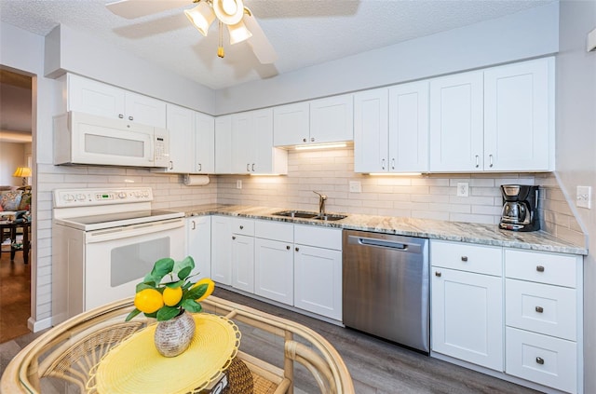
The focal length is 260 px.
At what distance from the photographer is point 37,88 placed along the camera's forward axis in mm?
2195

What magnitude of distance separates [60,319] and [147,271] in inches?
30.5

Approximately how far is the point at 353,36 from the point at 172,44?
1609mm

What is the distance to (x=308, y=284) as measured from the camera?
241 centimetres

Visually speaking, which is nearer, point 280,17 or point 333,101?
point 280,17

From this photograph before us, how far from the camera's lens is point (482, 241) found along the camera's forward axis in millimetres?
1684

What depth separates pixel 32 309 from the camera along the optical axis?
226cm

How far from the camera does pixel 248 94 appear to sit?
3125 mm

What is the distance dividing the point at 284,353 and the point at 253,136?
256cm

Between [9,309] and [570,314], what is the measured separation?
4.54 m

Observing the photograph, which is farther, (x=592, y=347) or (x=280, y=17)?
(x=280, y=17)

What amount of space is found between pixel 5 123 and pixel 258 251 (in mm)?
6193

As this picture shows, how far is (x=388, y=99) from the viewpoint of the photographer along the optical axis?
2.30 meters

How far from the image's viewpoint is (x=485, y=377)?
1715 millimetres

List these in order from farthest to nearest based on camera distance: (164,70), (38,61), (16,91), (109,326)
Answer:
1. (16,91)
2. (164,70)
3. (38,61)
4. (109,326)

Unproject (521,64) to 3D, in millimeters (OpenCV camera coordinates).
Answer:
(1601, -949, 1848)

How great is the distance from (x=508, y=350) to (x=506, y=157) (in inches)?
51.5

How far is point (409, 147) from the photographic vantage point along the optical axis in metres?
2.24

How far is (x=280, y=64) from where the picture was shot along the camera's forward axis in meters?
2.67

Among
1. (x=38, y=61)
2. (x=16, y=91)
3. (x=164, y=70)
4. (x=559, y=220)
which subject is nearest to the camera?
(x=559, y=220)

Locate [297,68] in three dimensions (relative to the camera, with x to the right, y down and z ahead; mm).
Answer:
(-5, -1365, 2734)

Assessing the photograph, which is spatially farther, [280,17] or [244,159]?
[244,159]

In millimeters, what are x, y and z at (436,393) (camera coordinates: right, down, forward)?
(846, 1202, 1574)
